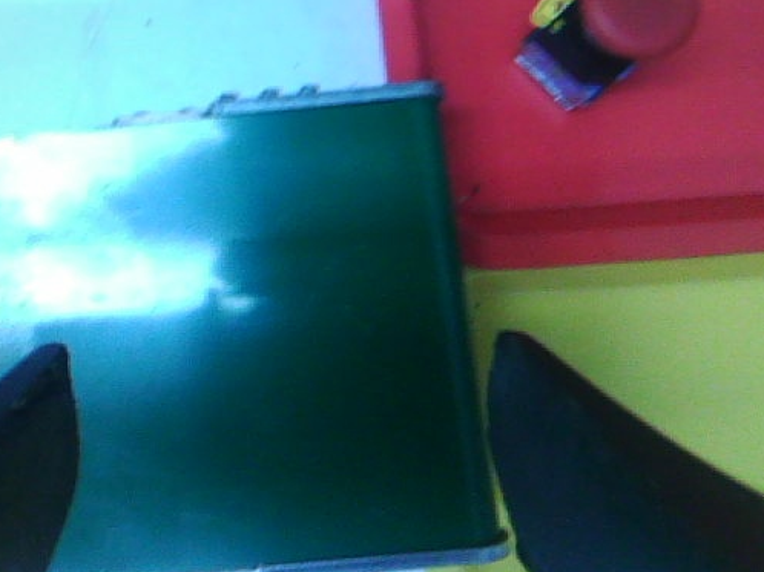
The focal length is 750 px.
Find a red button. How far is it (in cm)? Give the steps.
Position in the image: (640, 0)
Edges: (582, 4), (698, 4)
Size in pixels = 698 − 582 = 116 px
Physical size ≈ 3.7 cm
Depth = focal length × physical size / size in pixels = 750 × 3.7 / 116 = 23.9 cm
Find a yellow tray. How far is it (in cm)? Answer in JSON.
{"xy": [674, 338], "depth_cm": 31.3}
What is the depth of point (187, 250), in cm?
24.9
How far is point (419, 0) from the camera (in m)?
0.33
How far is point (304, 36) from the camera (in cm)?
33.0
